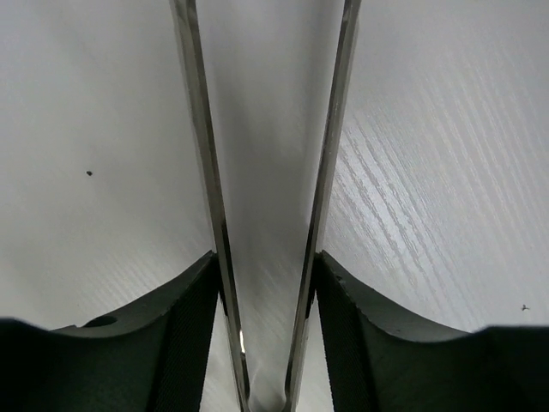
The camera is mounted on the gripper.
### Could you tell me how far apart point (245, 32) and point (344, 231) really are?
9.0 centimetres

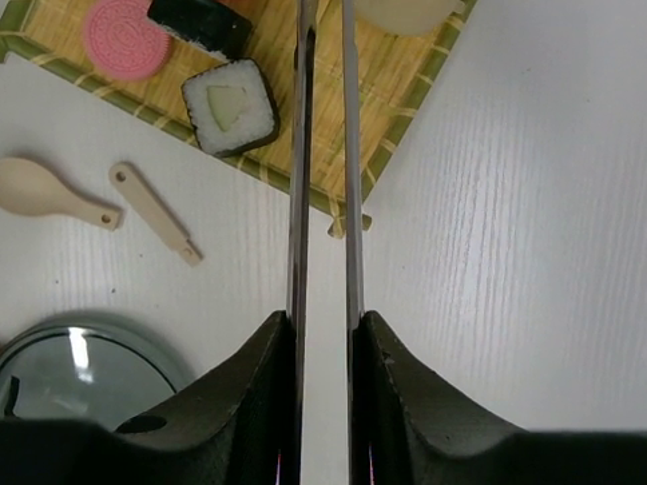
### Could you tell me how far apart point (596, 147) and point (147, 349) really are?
28.2 centimetres

